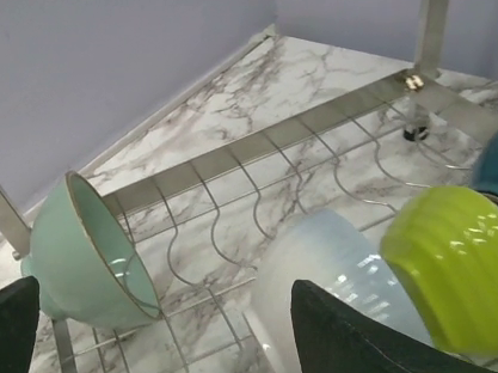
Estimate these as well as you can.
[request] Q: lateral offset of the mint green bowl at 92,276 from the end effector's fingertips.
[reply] About 2.0 inches to the left, I think.
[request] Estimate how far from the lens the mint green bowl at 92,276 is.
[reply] Depth: 11.2 inches.
